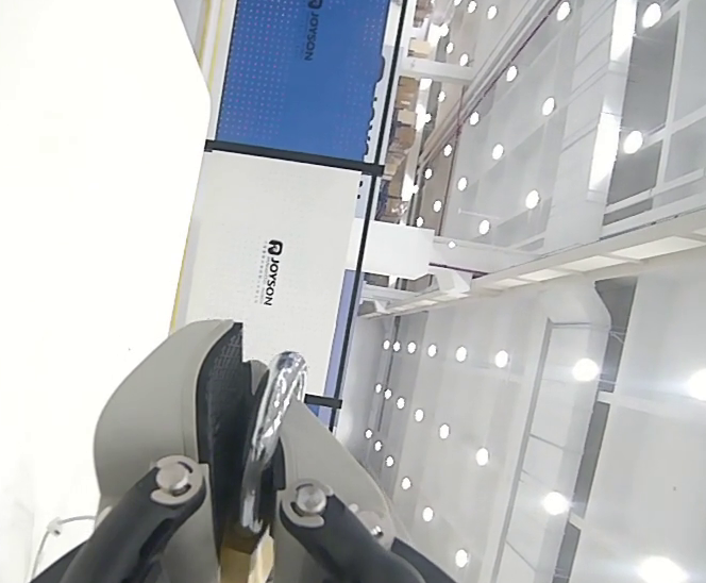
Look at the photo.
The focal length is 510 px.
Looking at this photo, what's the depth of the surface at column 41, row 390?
roughly 0.30 metres
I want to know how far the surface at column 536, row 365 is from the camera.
roughly 6.33 metres
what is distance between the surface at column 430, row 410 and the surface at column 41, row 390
roughly 7.63 metres
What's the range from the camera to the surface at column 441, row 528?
roughly 6.90 metres
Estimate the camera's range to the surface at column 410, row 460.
roughly 7.61 metres
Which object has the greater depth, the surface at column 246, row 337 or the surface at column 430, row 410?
the surface at column 430, row 410
